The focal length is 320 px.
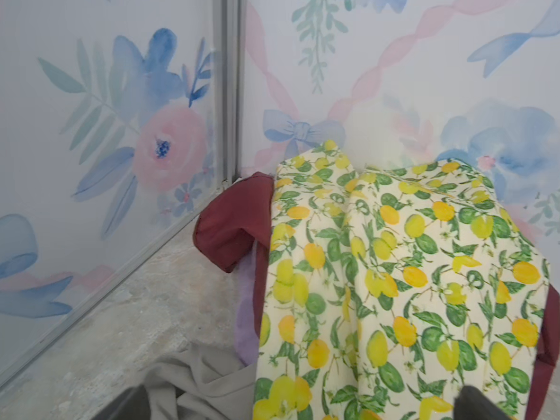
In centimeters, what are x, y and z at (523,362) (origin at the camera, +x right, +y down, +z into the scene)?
(20.9, 12.2, 25.4)

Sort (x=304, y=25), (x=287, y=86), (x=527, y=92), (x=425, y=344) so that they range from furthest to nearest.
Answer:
(x=287, y=86)
(x=304, y=25)
(x=527, y=92)
(x=425, y=344)

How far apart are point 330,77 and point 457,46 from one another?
16.4cm

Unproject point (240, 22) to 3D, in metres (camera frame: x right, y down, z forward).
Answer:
(-0.054, -0.246, 0.463)

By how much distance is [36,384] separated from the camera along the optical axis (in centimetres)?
28.8

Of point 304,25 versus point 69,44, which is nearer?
point 69,44

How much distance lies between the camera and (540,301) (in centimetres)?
27.4

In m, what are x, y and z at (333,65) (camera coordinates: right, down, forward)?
(0.076, -0.188, 0.447)

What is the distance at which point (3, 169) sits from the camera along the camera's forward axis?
286mm

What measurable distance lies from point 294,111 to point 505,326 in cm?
38.2

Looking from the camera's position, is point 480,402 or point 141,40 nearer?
point 480,402

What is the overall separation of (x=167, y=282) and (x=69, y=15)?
25.9 cm

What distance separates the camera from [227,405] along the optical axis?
0.26 m

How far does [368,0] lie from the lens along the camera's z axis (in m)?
0.39

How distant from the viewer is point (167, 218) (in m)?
0.51

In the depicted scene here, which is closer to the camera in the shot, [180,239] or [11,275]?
[11,275]

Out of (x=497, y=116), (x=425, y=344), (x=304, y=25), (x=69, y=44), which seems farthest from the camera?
(x=304, y=25)

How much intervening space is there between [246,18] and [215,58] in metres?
0.07

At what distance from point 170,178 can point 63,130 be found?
0.17 meters

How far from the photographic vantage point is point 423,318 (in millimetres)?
262

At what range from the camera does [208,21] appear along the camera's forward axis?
0.45 m

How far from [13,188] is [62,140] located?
57 mm

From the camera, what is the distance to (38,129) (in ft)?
0.99
